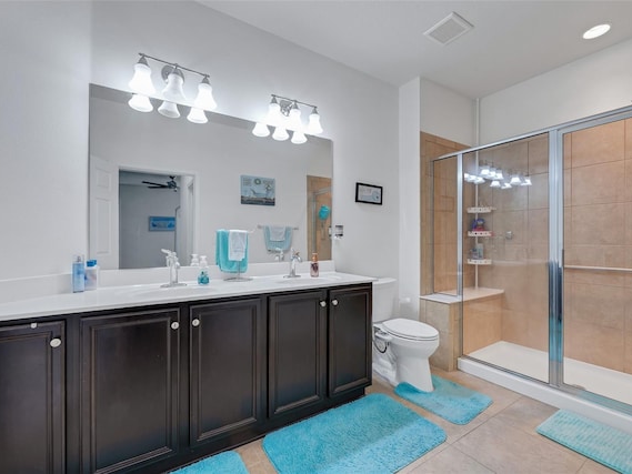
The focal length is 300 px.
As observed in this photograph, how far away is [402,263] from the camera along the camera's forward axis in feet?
9.74

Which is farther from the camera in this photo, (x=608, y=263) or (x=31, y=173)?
(x=608, y=263)

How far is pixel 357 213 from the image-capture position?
2.69 metres

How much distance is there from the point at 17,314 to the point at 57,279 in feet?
1.37

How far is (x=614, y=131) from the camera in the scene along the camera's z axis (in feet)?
7.39

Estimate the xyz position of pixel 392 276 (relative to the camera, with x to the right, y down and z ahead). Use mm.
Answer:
(761, 394, 2928)

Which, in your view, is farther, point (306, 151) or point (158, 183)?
point (306, 151)

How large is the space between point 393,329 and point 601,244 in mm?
1836

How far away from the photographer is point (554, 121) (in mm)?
2645

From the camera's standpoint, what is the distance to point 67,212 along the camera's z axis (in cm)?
158

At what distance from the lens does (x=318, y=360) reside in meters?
1.89

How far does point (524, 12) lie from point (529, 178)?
4.34 ft

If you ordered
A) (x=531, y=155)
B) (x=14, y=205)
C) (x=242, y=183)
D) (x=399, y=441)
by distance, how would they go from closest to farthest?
1. (x=14, y=205)
2. (x=399, y=441)
3. (x=242, y=183)
4. (x=531, y=155)

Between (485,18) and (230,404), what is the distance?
2.94m

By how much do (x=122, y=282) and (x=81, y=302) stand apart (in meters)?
0.46

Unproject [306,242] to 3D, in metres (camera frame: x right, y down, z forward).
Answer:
(-0.07, 0.04, 2.41)

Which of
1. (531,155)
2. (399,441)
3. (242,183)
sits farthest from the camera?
(531,155)

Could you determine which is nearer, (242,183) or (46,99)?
(46,99)

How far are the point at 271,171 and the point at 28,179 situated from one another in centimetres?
132

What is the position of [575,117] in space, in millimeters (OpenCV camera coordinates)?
(2254, -1039, 2509)

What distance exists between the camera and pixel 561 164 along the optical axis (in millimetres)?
2168

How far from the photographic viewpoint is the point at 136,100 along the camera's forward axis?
177cm

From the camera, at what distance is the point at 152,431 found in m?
1.39
